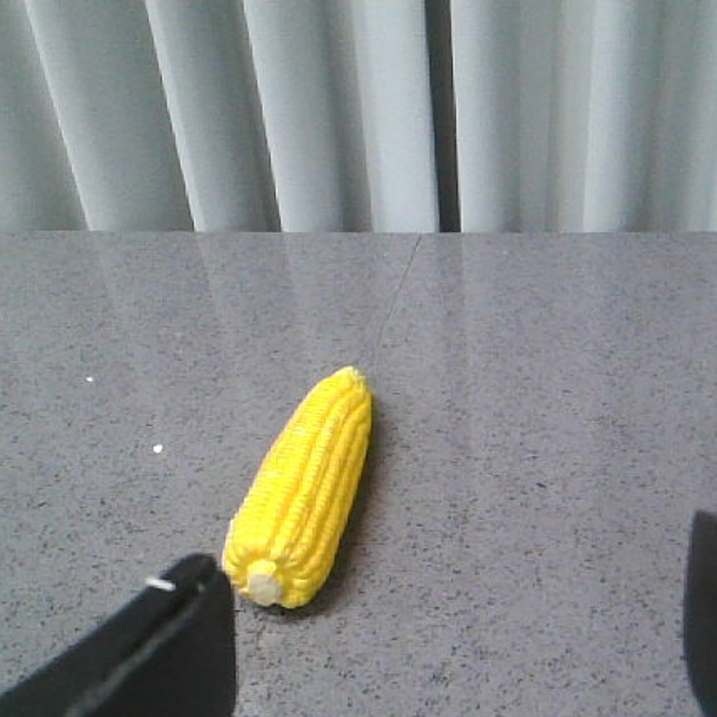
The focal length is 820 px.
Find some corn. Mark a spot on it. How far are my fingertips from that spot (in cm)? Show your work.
Where the fingertips would meet: pixel (468, 607), depth ~ 11.7 cm
Corn: pixel (283, 533), depth ~ 36.0 cm
Ahead = object depth - fingertip depth = 36.0 - 11.7 = 24.3 cm
Right of the fingertips ~ -7.5 cm
Down from the fingertips ~ 3.5 cm
Distance = sqrt(ahead**2 + right**2 + down**2) = sqrt(24.3**2 + (-7.5)**2 + 3.5**2) = 25.7 cm
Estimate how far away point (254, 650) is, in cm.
36.5
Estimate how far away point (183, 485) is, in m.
0.463
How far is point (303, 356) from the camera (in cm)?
58.3
